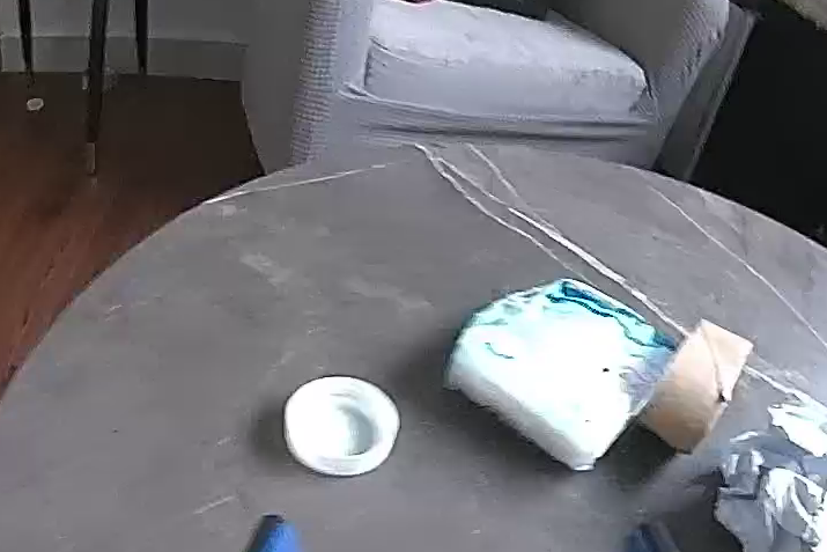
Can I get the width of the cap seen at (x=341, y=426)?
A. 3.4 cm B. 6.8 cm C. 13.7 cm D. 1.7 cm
A.
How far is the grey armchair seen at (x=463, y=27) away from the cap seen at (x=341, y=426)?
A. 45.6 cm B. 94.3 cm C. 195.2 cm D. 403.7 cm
B.
